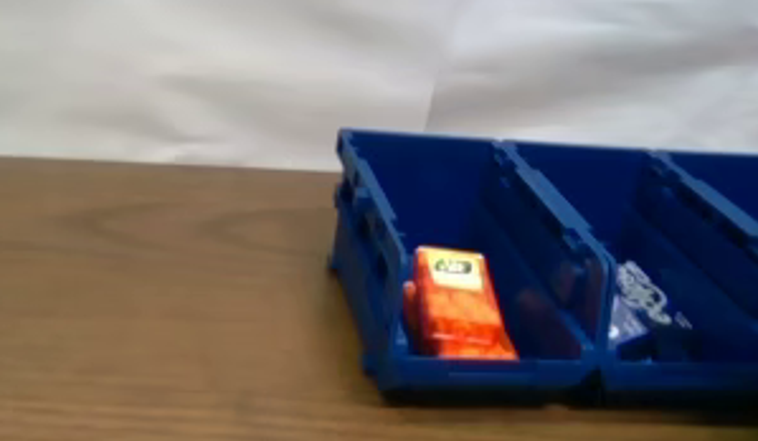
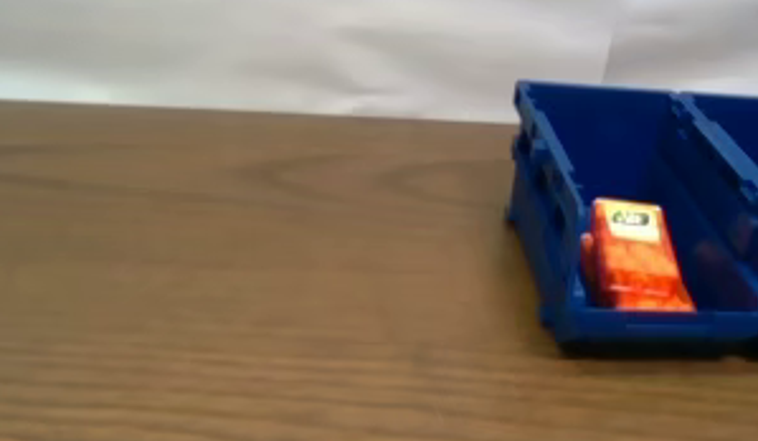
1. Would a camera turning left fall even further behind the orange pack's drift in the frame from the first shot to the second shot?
yes
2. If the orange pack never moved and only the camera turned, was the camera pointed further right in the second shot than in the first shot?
no
